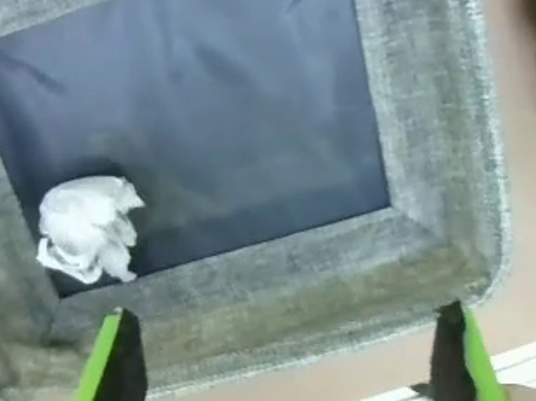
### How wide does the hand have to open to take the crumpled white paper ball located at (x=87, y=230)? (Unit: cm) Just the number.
5.4

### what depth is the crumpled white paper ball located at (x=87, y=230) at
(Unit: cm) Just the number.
31.8

